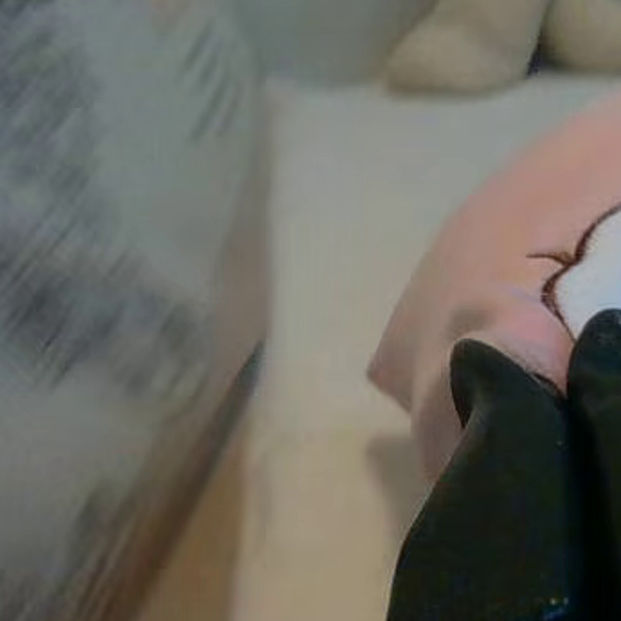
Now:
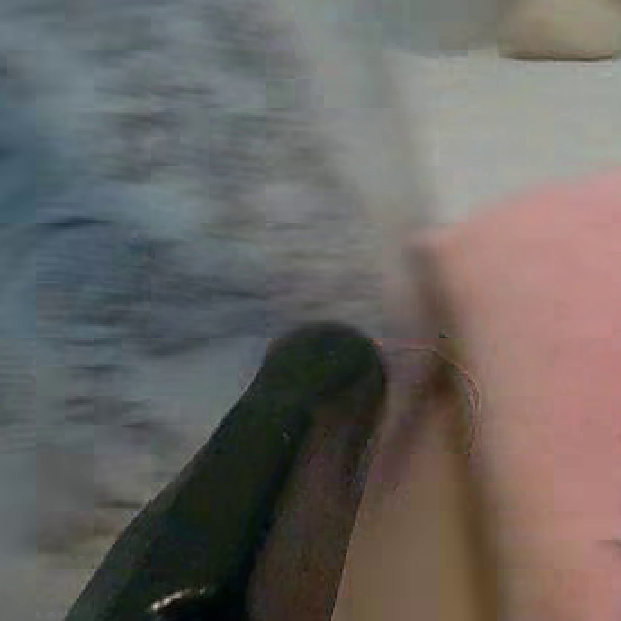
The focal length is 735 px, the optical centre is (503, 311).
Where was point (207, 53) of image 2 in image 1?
out of view
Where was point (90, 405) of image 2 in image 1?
out of view
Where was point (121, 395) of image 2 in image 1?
out of view
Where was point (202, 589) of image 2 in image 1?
on the gripper
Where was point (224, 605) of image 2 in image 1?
on the gripper
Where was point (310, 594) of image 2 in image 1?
on the gripper
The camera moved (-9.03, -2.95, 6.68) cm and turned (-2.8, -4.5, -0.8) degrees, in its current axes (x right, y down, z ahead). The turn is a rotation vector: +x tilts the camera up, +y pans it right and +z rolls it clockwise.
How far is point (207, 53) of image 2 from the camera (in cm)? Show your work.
Same point in image 1: out of view, so can't triangulate
Depth by eye ≈ 27.7 cm
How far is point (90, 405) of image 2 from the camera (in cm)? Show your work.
Same point in image 1: out of view, so can't triangulate
Depth by eye ≈ 15.9 cm
